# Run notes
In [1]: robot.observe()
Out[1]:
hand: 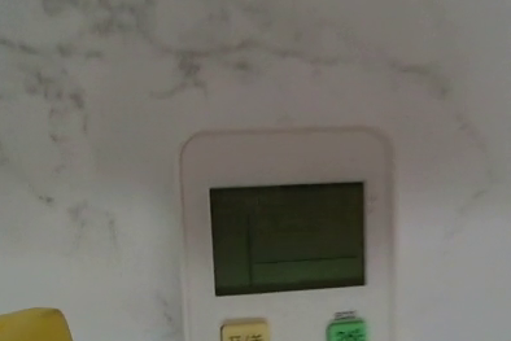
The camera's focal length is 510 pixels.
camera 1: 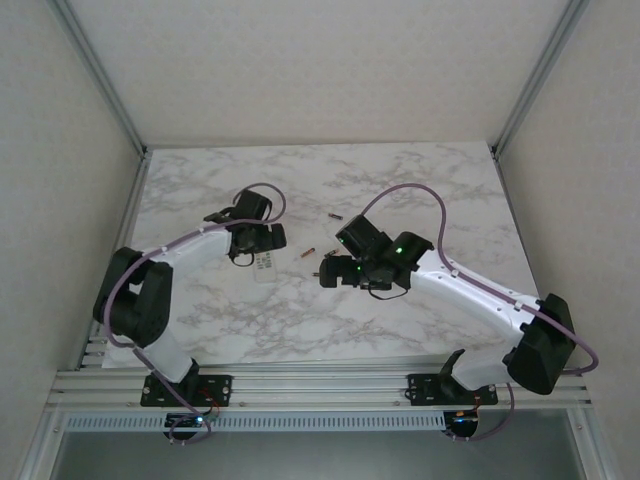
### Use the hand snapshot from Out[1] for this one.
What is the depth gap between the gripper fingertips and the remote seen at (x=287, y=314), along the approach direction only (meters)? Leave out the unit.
0.027

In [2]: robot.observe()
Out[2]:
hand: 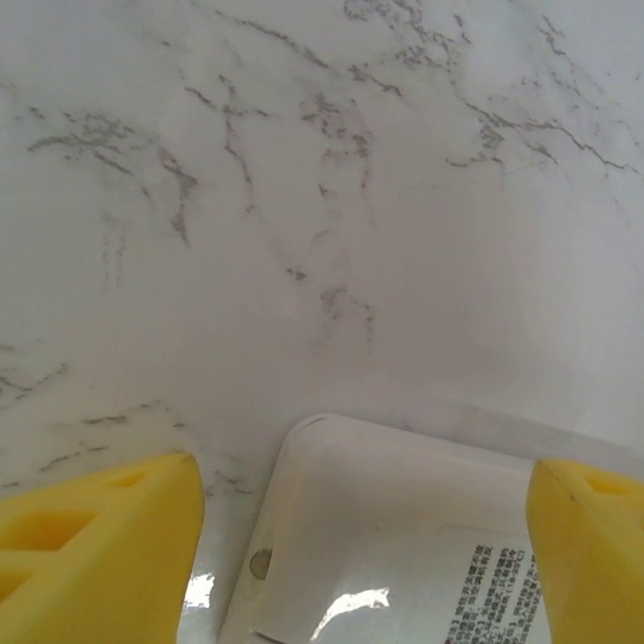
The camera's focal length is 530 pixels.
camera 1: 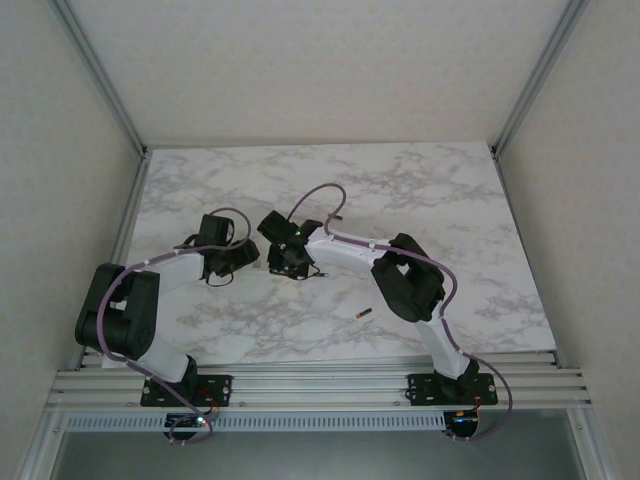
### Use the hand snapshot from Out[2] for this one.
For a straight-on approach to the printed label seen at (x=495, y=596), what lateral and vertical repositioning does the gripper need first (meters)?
right by 0.025, down by 0.024

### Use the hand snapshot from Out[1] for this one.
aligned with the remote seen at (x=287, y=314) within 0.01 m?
No

